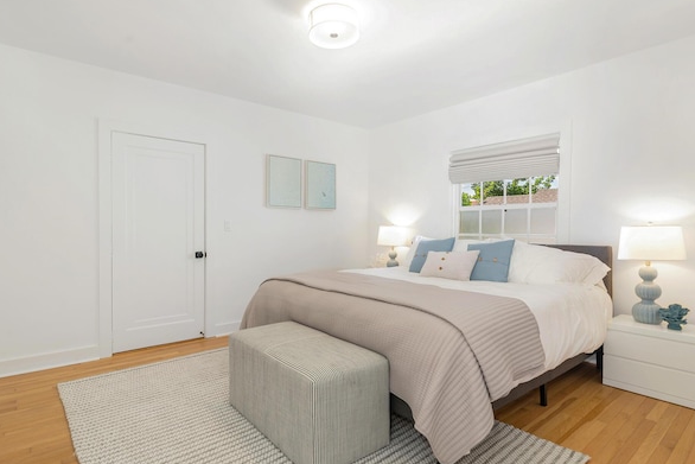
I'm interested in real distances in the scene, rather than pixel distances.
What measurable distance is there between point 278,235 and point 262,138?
1.09 meters

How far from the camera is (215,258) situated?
12.4 feet

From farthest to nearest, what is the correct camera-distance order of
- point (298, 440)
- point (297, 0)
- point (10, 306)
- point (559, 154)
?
1. point (559, 154)
2. point (10, 306)
3. point (297, 0)
4. point (298, 440)

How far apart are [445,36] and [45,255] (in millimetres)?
3427

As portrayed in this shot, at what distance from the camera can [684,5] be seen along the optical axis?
7.57ft

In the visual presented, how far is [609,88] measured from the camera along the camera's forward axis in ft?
9.99

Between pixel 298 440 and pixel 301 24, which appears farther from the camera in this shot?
pixel 301 24

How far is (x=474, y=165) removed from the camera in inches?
154

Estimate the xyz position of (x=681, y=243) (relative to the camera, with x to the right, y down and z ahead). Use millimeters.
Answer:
(2166, 76, 2508)

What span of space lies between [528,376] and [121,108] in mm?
3636

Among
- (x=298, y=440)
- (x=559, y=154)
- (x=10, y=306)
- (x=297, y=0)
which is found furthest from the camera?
(x=559, y=154)

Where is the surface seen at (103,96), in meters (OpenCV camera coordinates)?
(-2.07, -1.15, 3.11)

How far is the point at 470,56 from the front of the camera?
9.58 feet

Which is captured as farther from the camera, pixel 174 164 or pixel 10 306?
pixel 174 164

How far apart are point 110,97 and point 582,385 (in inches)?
170

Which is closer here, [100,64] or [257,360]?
[257,360]

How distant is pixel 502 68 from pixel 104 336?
4.03 m

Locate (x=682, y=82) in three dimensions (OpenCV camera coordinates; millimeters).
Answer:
(2384, -1066, 2732)

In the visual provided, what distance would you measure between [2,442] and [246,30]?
108 inches

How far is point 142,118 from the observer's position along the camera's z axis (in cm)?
332

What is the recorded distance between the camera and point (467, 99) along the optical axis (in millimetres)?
3903

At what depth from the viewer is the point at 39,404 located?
2.31 m

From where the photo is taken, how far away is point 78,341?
3.04 m
